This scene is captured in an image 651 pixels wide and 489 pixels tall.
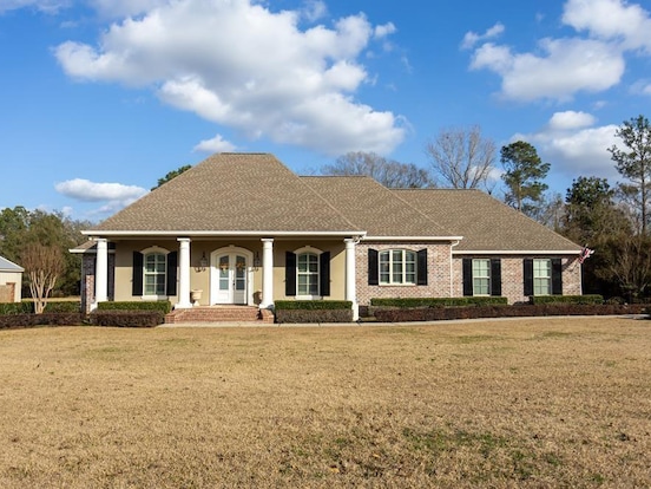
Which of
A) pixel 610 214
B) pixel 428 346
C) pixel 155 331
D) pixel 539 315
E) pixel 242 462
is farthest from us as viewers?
pixel 610 214

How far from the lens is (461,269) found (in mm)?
25110

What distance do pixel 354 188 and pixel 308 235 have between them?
744cm

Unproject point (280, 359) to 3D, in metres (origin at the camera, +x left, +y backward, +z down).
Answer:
(0.92, -10.94, 2.33)

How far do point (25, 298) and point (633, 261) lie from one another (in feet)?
172

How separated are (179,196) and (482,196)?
16049 mm

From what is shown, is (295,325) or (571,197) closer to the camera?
(295,325)

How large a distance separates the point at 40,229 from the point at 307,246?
41.1m

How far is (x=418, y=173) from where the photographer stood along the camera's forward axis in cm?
5206

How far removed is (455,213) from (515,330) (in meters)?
11.6

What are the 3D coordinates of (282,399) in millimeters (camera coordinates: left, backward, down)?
(588, -7355, 2111)

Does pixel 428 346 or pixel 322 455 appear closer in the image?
pixel 322 455

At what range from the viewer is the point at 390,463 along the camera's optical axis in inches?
194

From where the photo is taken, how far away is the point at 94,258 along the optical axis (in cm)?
2362

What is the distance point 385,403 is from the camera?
7184mm

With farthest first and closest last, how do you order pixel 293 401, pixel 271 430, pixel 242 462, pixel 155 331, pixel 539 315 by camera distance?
1. pixel 539 315
2. pixel 155 331
3. pixel 293 401
4. pixel 271 430
5. pixel 242 462

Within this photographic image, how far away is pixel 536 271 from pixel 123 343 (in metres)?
19.0

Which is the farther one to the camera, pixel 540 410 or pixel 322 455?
pixel 540 410

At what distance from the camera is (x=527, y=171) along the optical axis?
2054 inches

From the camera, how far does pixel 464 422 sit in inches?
247

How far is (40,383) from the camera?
8.46m

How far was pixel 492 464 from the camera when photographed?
4891mm

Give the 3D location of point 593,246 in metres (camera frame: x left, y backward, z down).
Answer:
(-13.41, -27.60, 0.09)
